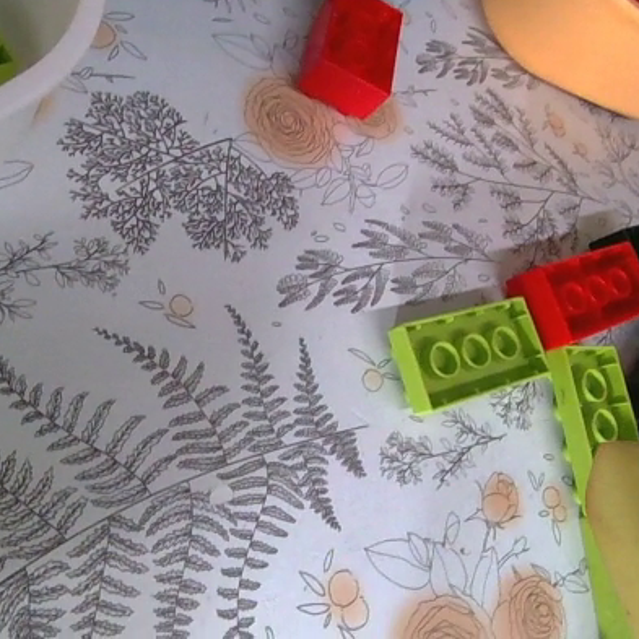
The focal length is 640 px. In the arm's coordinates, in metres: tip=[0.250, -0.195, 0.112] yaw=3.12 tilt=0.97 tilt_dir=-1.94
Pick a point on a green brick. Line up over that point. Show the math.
Green brick: at (467, 352)
Going straight down, the gripper lands at: (119, 512)
Gap right in the image ≈ 0.122 m
Gap up in the image ≈ 0.057 m
Image right, in the arm's axes = (cos(yaw), sin(yaw)) = (cos(3.12), sin(3.12)) = (-1.000, 0.022)
Image up, in the arm's axes = (-sin(yaw), cos(yaw)) = (-0.022, -1.000)
Move = gap right · image right + gap up · image up = 0.122 · (-1.000, 0.022) + 0.057 · (-0.022, -1.000) = (-0.123, -0.054) m
Target = tip + move = (0.250, -0.195) + (-0.123, -0.054) = (0.127, -0.249) m
Length of the move = √((-0.123)² + (-0.054)²) = 0.134 m
Lined up before the move (within 0.02 m)? 0.134 ≥ 0.02, so no
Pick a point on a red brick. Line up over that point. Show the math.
Red brick: at (581, 295)
Going straight down, the gripper lands at: (119, 512)
Gap right in the image ≈ 0.174 m
Gap up in the image ≈ 0.083 m
Image right, in the arm's axes = (cos(yaw), sin(yaw)) = (cos(3.12), sin(3.12)) = (-1.000, 0.022)
Image up, in the arm's axes = (-sin(yaw), cos(yaw)) = (-0.022, -1.000)
Move = gap right · image right + gap up · image up = 0.174 · (-1.000, 0.022) + 0.083 · (-0.022, -1.000) = (-0.176, -0.079) m
Target = tip + move = (0.250, -0.195) + (-0.176, -0.079) = (0.074, -0.274) m
Length of the move = √((-0.176)² + (-0.079)²) = 0.193 m
Lined up before the move (within 0.02 m)? 0.193 ≥ 0.02, so no
